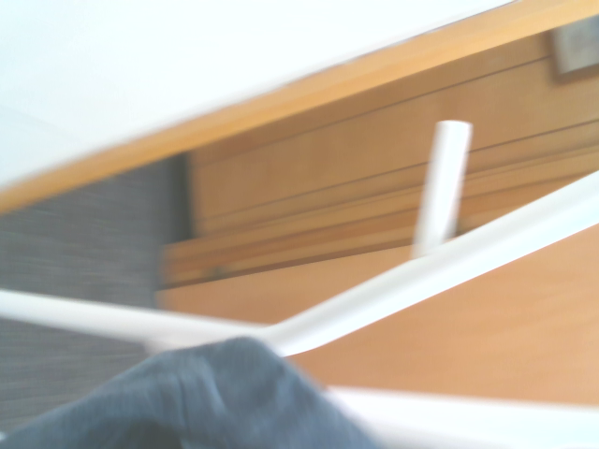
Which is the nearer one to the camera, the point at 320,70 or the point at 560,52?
the point at 320,70

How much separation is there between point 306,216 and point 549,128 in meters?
0.71

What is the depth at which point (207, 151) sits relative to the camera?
2.01m

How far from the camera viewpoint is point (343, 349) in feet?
5.13

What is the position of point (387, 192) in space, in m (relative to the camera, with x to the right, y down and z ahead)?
(0.250, -0.078, 1.623)

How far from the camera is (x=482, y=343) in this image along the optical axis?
1393mm

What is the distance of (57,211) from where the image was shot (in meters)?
1.58

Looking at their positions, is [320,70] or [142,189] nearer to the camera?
[320,70]

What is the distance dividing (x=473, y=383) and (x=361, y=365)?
0.954 ft

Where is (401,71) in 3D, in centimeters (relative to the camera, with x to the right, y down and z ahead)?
(10.7, -15.8, 60.5)

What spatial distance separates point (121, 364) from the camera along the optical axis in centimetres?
170.9

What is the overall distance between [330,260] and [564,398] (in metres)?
0.67

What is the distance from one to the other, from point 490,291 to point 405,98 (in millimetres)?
617

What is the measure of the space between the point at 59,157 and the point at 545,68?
1231mm

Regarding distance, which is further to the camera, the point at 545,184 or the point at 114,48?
the point at 545,184

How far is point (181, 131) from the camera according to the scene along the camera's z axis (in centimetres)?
73.5

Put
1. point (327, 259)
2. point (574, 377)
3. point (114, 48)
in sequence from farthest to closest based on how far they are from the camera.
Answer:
point (327, 259) → point (574, 377) → point (114, 48)

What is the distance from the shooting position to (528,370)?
1.34 metres

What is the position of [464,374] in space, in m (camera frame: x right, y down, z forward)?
(0.403, 0.381, 1.403)

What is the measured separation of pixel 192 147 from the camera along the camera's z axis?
76.2cm

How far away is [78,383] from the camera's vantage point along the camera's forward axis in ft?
5.15

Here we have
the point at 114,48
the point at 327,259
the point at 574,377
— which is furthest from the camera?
the point at 327,259

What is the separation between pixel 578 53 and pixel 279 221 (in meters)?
0.94
